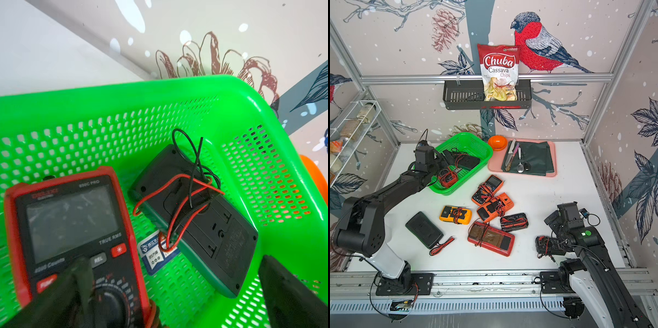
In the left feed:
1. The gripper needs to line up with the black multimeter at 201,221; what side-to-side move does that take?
Right 0.029m.
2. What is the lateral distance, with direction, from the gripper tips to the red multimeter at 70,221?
Left 0.078m.
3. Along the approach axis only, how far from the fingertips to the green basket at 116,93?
0.087m.
